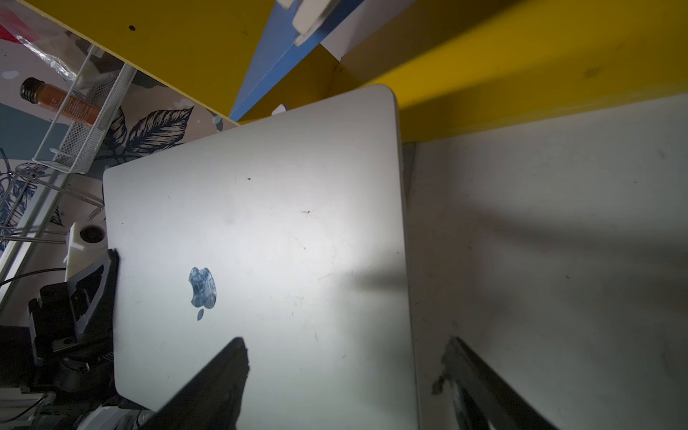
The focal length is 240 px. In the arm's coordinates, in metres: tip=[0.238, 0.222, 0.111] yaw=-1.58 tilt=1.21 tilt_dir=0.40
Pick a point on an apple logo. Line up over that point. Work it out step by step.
Apple logo: at (201, 280)
Going straight down, the gripper lands at: (386, 354)
Gap right in the image ~ -0.117 m
Gap up in the image ~ 0.046 m
Image right, in the arm's axes = (cos(yaw), sin(yaw)) = (cos(-1.58), sin(-1.58)) = (-0.009, -1.000)
Image up, in the arm's axes = (-sin(yaw), cos(yaw)) = (1.000, -0.009)
Move = gap right * image right + gap up * image up = -0.117 * (-0.009, -1.000) + 0.046 * (1.000, -0.009) = (0.047, 0.117) m
New position = tip + move = (0.238, 0.222) + (0.047, 0.117) = (0.285, 0.339) m
Length of the move = sqrt(0.047**2 + 0.117**2) = 0.126 m
Lined up before the move (within 0.02 m)? 0.126 >= 0.02, so no
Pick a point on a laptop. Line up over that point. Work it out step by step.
Laptop: at (256, 218)
Going straight down, the gripper lands at: (386, 354)
Gap right in the image ~ -0.053 m
Gap up in the image ~ 0.069 m
Image right, in the arm's axes = (cos(yaw), sin(yaw)) = (cos(-1.58), sin(-1.58)) = (-0.009, -1.000)
Image up, in the arm's axes = (-sin(yaw), cos(yaw)) = (1.000, -0.009)
Move = gap right * image right + gap up * image up = -0.053 * (-0.009, -1.000) + 0.069 * (1.000, -0.009) = (0.069, 0.052) m
New position = tip + move = (0.238, 0.222) + (0.069, 0.052) = (0.307, 0.274) m
Length of the move = sqrt(0.069**2 + 0.052**2) = 0.086 m
Lined up before the move (within 0.02 m)? 0.086 >= 0.02, so no
